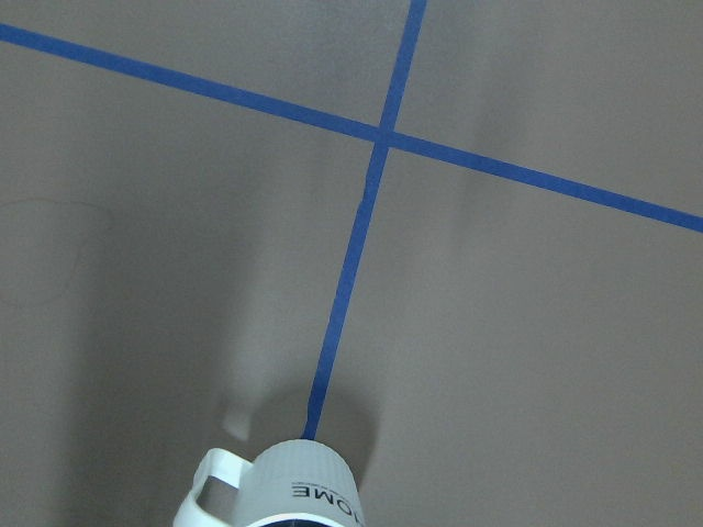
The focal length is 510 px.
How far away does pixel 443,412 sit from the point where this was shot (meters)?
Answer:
0.34
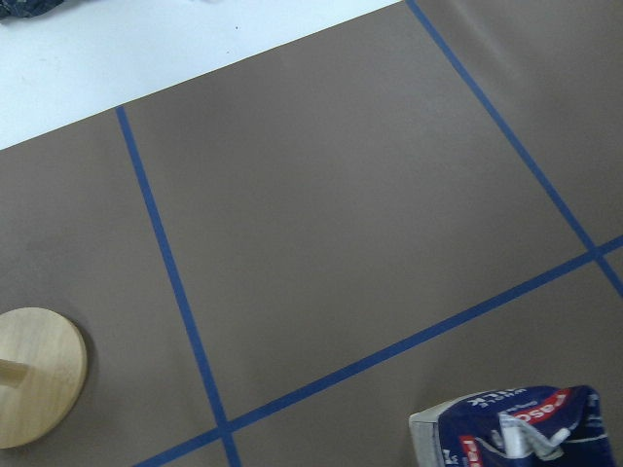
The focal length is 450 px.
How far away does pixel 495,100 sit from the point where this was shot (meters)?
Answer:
0.53
